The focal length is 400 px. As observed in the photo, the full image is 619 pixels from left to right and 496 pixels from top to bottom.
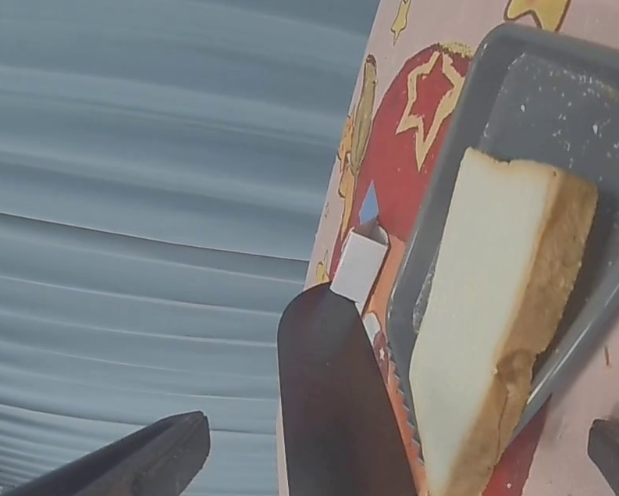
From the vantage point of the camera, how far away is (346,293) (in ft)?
0.92

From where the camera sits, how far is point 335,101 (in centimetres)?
92.1

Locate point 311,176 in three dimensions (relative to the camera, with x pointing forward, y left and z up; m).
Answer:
(1.056, -0.001, 0.186)

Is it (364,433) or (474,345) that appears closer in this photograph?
(474,345)

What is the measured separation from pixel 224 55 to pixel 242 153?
0.25m

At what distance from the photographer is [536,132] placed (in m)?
0.11

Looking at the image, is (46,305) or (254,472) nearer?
(46,305)

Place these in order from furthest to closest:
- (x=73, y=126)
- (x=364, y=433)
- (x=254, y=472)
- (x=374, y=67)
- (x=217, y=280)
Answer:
(x=254, y=472), (x=217, y=280), (x=73, y=126), (x=374, y=67), (x=364, y=433)

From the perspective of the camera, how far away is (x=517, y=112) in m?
0.12

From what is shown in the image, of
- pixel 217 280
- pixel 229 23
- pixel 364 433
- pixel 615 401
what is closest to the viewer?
pixel 615 401

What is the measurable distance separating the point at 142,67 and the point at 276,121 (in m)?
0.33

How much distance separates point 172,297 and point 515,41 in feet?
4.29

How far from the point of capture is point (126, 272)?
4.013 ft

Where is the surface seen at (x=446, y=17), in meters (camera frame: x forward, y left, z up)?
(0.201, -0.074, 0.132)

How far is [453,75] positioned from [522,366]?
0.15 m

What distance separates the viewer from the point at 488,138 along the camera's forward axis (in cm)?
13.6

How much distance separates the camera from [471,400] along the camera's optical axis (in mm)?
95

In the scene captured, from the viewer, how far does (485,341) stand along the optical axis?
0.09m

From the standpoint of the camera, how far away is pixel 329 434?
19.3 cm

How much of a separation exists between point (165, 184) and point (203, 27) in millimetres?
421

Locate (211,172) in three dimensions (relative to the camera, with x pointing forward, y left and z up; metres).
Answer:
(1.042, 0.253, 0.190)

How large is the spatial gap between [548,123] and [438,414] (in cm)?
9.4

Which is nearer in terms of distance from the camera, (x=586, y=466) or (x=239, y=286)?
(x=586, y=466)
